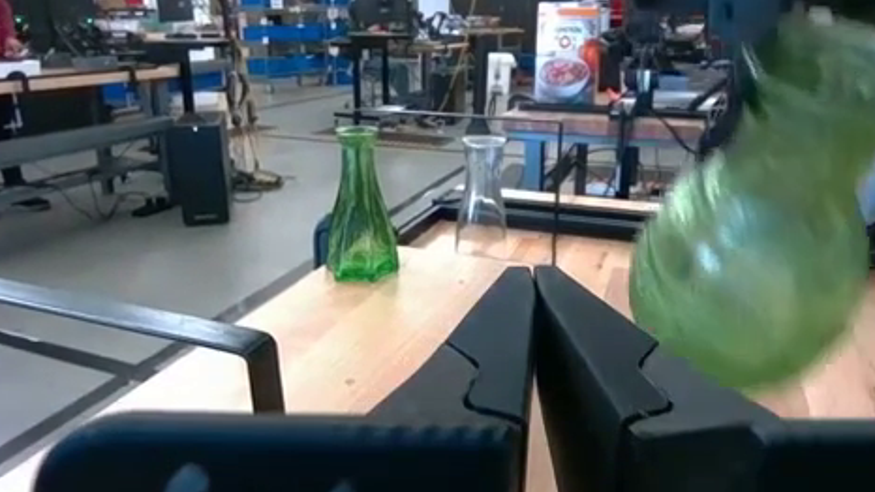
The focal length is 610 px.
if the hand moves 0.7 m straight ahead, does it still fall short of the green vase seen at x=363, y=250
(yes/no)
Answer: no
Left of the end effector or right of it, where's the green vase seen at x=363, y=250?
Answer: left
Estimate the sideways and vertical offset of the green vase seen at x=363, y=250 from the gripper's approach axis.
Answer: 0.115 m left, then 0.174 m down
